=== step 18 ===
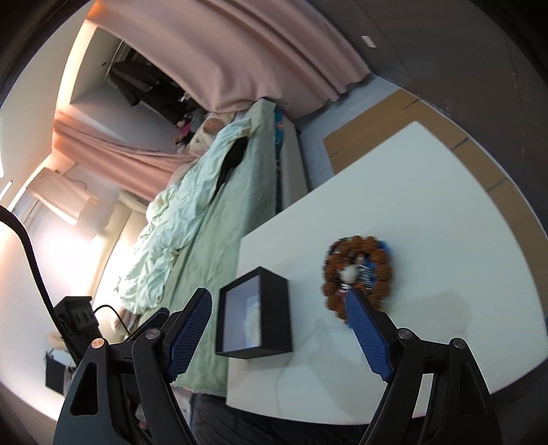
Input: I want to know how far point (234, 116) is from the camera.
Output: 1.53 m
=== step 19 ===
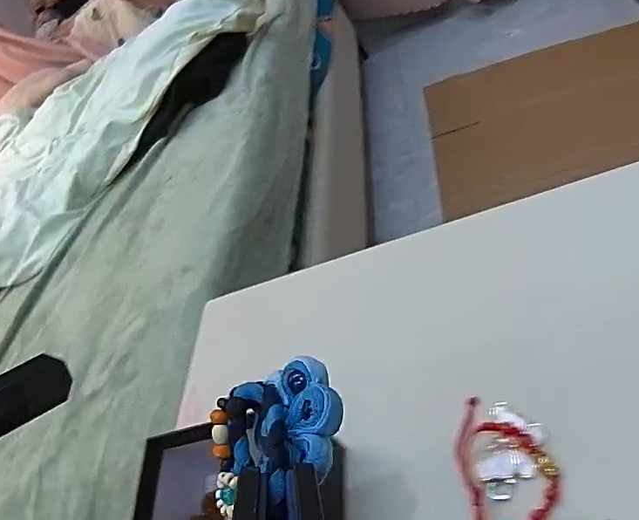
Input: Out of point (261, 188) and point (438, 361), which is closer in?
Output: point (438, 361)
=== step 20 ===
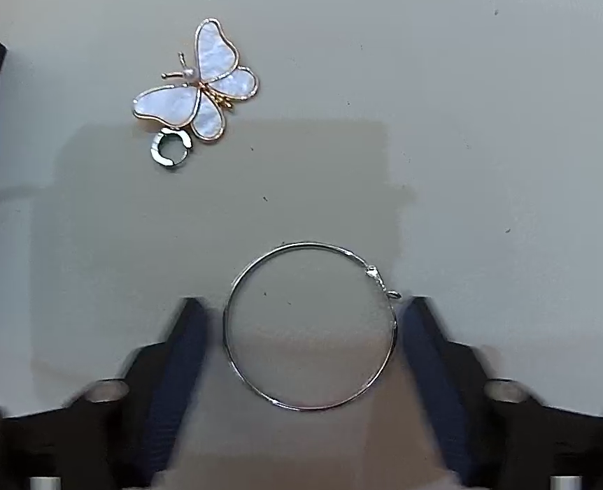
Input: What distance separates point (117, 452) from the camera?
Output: 0.07 m
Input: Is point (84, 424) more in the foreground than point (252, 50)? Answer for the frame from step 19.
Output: yes
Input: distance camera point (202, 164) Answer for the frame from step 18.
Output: 1.28 m
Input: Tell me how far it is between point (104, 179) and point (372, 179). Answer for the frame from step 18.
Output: 3.04 m
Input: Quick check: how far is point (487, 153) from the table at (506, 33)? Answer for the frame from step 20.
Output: 0.05 m
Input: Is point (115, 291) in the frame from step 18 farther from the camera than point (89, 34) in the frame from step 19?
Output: no
